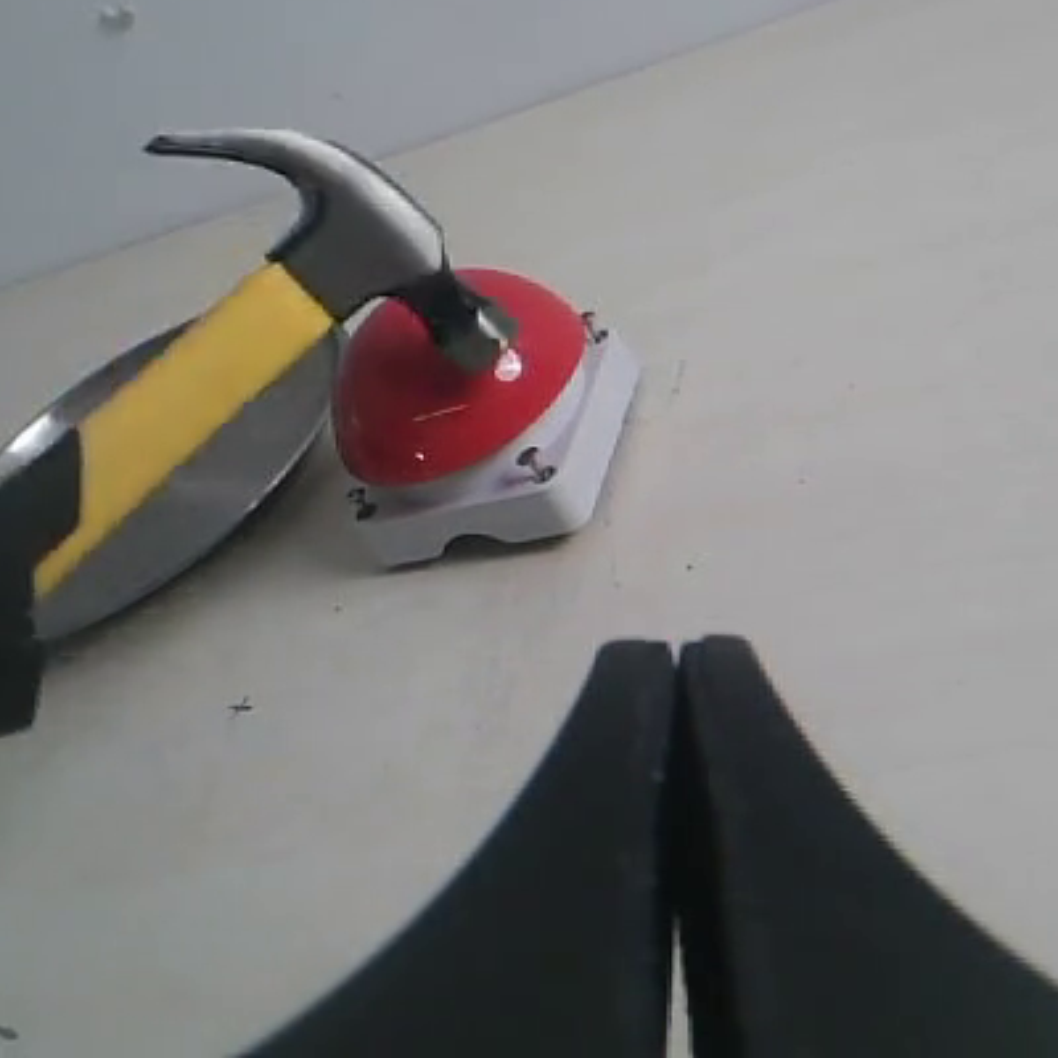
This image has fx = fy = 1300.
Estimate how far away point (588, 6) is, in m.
0.691
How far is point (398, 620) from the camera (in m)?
0.429
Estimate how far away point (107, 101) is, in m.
0.771
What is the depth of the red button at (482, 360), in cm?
43.3
